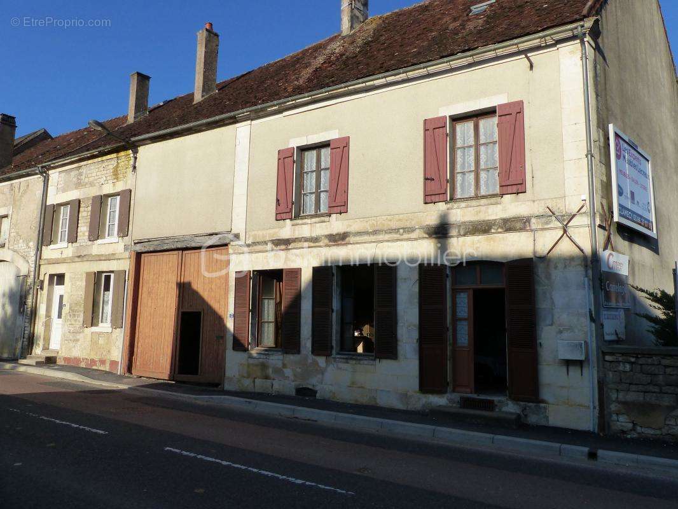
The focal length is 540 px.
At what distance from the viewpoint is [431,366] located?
953cm

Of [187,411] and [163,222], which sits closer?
[187,411]

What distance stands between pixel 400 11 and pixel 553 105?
23.0 ft

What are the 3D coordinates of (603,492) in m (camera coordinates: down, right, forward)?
(2.36, 2.64, 5.36)

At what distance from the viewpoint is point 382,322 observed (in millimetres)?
10188

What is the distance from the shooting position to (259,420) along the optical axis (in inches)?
348

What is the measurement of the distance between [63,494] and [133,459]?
118 cm

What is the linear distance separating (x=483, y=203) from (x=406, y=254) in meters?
1.68

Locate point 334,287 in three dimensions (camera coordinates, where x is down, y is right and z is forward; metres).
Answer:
(0.68, -0.08, 10.96)

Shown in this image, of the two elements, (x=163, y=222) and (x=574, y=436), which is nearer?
(x=574, y=436)

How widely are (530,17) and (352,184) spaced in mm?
4507

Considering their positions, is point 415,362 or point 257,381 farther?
point 257,381

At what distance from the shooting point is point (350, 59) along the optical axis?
12758mm

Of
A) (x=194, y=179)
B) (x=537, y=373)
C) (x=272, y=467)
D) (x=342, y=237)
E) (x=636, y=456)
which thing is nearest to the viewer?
(x=272, y=467)

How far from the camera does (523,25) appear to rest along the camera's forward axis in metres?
9.69

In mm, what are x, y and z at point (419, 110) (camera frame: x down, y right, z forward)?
(-2767, 1545, 10352)

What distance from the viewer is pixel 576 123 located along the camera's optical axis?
870cm

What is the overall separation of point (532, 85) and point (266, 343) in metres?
7.57

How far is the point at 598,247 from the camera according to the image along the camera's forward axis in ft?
27.6

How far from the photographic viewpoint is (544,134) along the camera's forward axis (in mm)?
8984

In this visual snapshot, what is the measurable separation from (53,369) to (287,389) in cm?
728

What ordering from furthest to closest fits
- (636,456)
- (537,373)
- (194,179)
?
(194,179) → (537,373) → (636,456)

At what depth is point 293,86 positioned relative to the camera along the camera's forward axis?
12906 mm
